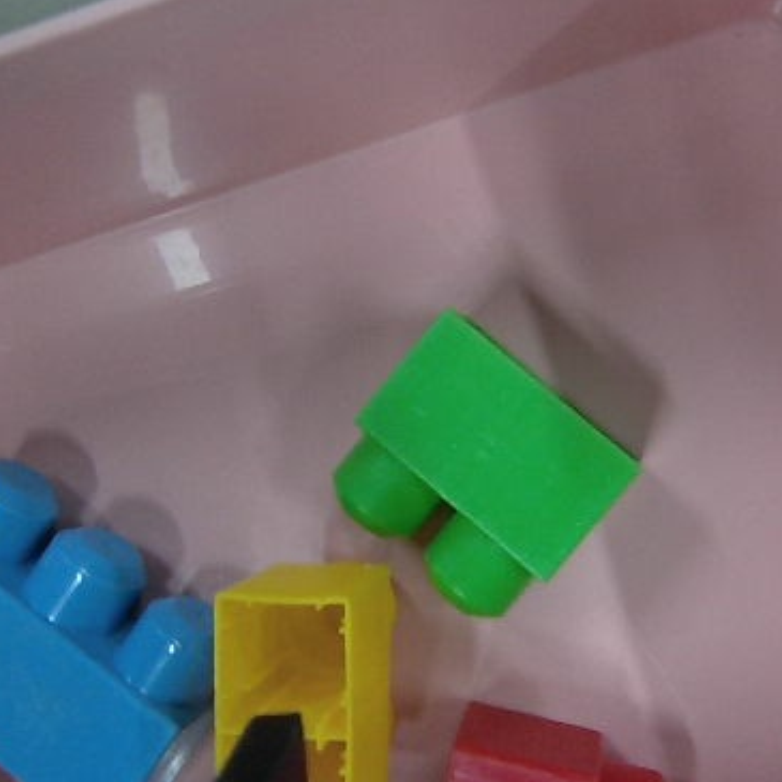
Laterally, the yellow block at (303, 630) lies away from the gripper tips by 6.8 cm to the left.
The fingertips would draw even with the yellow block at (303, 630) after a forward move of 8.5 cm.
